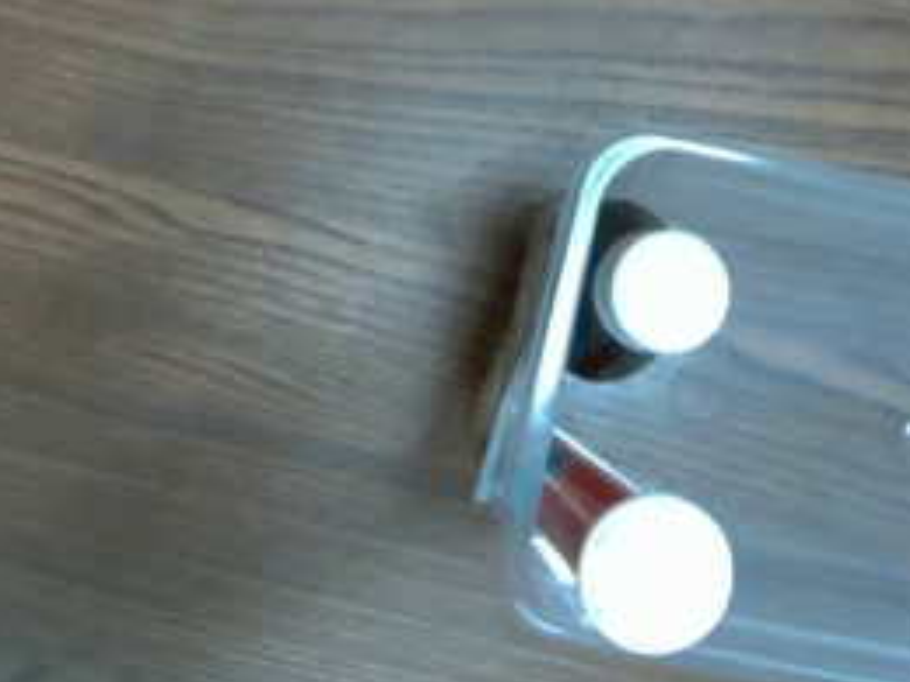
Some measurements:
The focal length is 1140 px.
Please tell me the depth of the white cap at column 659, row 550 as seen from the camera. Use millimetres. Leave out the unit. 245
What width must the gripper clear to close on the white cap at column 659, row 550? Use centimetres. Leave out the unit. 3.4
